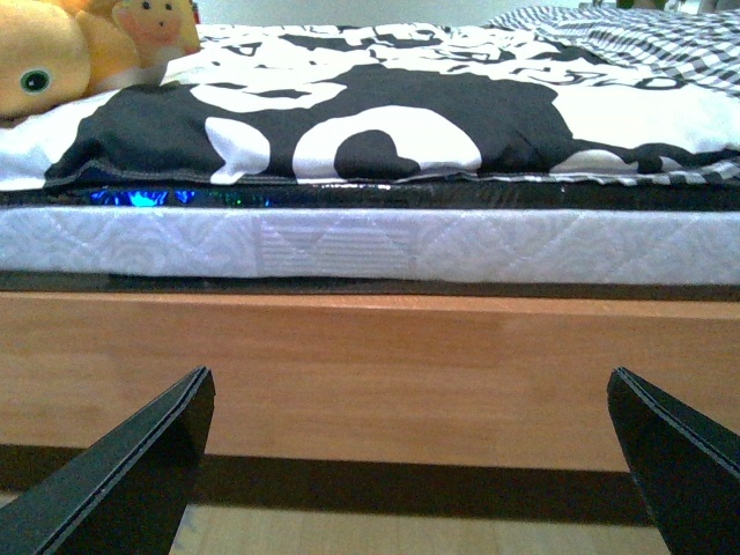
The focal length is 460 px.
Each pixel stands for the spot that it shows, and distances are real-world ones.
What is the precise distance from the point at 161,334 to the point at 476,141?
25.5 centimetres

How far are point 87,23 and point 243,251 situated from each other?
8.19 inches

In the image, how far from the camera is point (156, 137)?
0.978ft

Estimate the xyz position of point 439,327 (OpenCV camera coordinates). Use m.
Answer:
(0.048, 0.031, 0.312)

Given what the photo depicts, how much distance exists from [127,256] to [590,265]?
31.6cm

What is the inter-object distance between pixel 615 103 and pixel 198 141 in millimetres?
296

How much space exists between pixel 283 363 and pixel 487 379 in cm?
14.8

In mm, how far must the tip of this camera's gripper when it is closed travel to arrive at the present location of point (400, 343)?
222

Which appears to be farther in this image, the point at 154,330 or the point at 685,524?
the point at 154,330

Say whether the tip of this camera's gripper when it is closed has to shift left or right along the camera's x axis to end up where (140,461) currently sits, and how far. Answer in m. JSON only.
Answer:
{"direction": "left", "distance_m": 0.044}

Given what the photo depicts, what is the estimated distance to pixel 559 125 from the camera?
1.016ft

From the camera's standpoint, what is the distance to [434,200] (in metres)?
0.291

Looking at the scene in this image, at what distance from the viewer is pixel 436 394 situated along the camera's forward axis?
1.131ft

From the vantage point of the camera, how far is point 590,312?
0.988 ft

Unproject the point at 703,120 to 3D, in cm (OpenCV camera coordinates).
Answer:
(22.8, -11.0, 31.1)

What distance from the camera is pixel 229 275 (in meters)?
0.320

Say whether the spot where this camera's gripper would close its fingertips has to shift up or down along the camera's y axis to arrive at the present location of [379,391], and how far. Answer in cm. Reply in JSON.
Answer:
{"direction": "down", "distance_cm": 5.9}

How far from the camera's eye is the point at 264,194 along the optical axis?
0.293m

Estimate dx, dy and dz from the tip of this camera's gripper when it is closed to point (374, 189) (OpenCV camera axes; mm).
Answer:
(-5, -81, 188)

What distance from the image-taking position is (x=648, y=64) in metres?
0.565

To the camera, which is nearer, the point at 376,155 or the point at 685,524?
the point at 685,524

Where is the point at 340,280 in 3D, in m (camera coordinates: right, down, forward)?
(-0.020, -0.001, 0.321)

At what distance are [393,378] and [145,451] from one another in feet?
0.899

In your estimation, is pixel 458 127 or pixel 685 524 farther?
pixel 458 127

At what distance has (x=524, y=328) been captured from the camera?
30.9 cm
